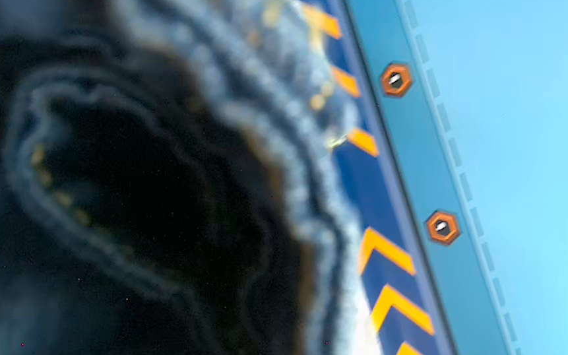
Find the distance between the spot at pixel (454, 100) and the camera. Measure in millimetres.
563 mm
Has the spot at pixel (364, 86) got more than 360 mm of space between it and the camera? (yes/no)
Yes
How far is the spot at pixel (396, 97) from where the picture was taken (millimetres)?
603 mm
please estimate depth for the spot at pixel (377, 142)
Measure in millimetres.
623 mm
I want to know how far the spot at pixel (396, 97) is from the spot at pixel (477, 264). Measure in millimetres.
234 mm
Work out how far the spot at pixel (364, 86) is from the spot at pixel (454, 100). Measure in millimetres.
124 mm
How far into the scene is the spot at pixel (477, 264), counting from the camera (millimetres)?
571 mm
